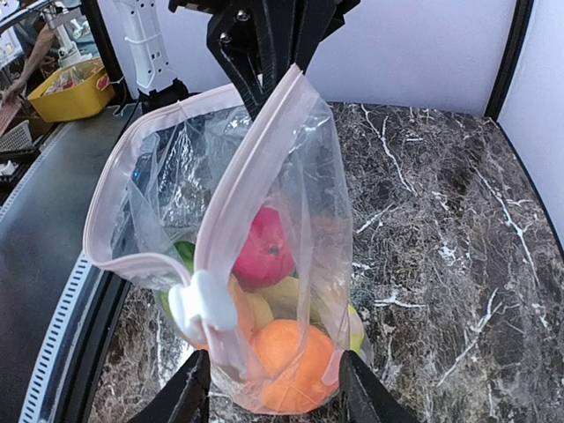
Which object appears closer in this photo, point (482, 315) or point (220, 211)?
point (220, 211)

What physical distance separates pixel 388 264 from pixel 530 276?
24.5cm

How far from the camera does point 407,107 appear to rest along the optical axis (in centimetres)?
63.4

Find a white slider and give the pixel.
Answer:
[196,308]

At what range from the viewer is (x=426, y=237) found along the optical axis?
1.350 feet

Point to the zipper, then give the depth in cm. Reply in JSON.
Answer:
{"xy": [251, 159], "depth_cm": 9.4}

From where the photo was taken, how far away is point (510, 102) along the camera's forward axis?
54.7 centimetres

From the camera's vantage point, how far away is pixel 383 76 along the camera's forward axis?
63.1 cm

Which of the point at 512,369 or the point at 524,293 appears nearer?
the point at 512,369

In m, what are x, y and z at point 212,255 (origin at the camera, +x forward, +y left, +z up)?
(0.088, 0.018, -0.013)

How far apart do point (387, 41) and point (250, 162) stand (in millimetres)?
651

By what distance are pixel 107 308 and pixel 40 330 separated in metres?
0.139

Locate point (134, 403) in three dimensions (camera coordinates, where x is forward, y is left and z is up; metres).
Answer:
(0.295, 0.172, -0.236)

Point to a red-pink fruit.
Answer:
(265, 248)

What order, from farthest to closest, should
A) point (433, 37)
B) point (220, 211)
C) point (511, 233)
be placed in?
point (433, 37) → point (511, 233) → point (220, 211)

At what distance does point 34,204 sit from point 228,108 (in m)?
0.629

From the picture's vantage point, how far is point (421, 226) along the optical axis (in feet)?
1.394

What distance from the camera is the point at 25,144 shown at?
1047 mm

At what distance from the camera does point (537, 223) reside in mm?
398

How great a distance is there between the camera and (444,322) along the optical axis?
0.328m
